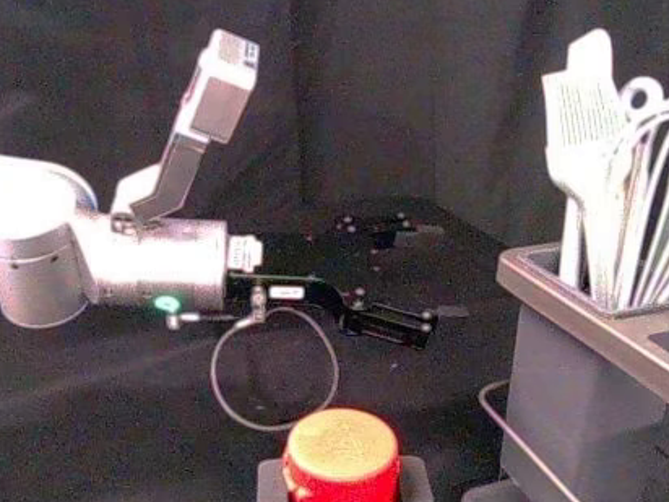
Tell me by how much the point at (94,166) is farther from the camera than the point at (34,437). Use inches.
14.0 inches
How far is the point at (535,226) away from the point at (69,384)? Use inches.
27.0 inches
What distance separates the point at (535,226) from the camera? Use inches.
36.7 inches
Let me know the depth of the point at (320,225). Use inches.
31.8 inches
